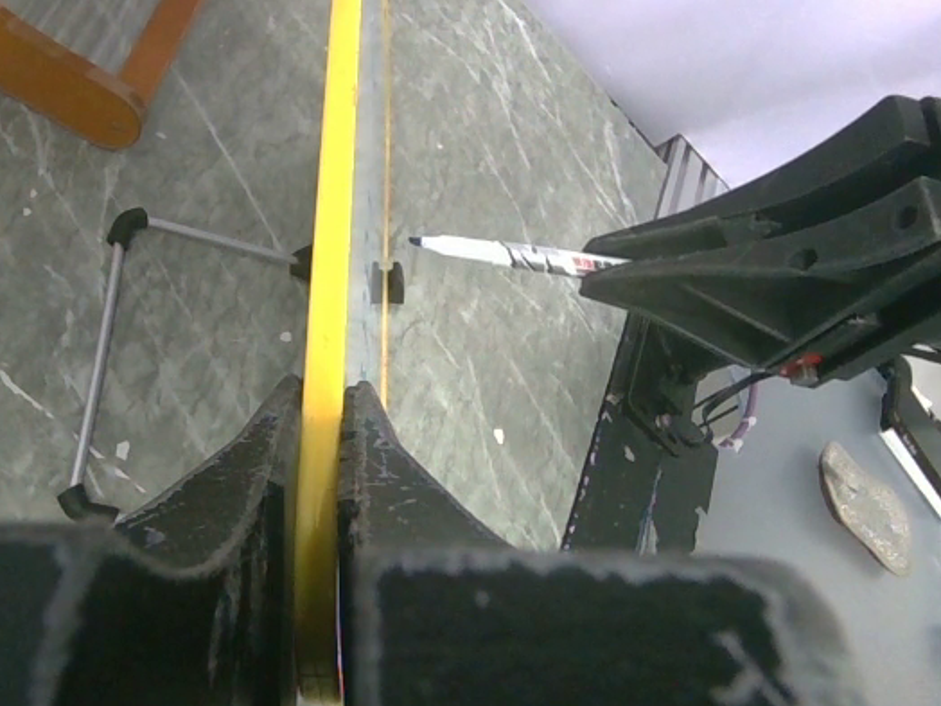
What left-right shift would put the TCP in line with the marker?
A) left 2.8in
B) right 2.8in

B) right 2.8in

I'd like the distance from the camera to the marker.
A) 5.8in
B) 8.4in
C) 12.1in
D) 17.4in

C) 12.1in

